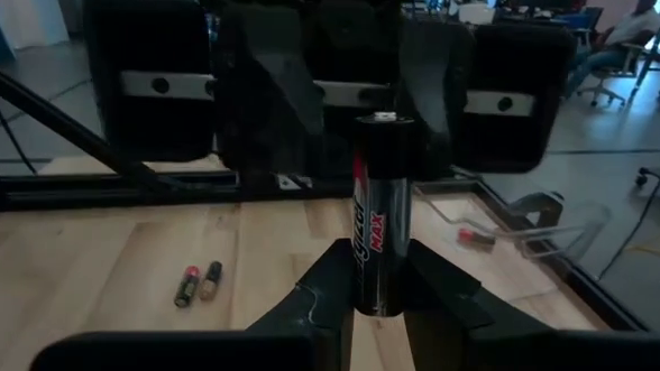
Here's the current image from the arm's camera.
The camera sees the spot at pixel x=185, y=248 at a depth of 17.9 in.
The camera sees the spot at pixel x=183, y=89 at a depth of 5.7 in.
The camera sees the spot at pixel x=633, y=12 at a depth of 141.0 in.
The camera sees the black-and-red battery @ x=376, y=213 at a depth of 3.4 in.
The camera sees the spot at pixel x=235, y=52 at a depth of 4.9 in.
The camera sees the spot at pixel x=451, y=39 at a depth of 5.4 in.
